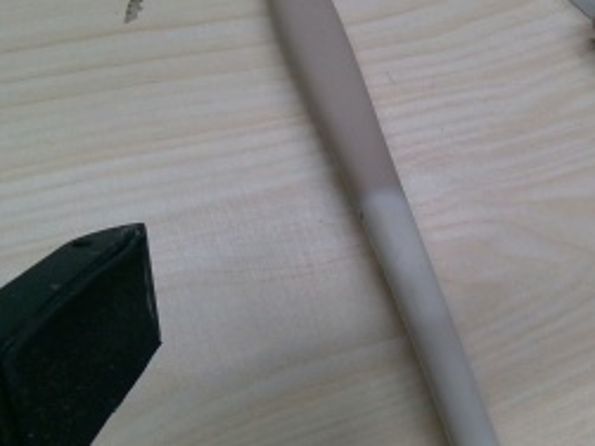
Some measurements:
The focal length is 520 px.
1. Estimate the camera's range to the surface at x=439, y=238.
Roughly 17.2 cm from the viewpoint.
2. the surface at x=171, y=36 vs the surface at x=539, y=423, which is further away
The surface at x=171, y=36, by depth.
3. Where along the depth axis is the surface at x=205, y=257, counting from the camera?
Somewhere near 17.2 cm.
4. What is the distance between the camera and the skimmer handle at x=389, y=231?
15.7 cm.
